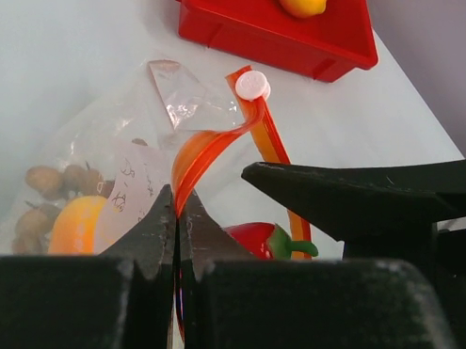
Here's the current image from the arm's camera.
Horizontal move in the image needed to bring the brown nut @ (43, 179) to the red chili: right.
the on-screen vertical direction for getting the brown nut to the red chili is down
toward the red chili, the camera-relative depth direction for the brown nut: closer
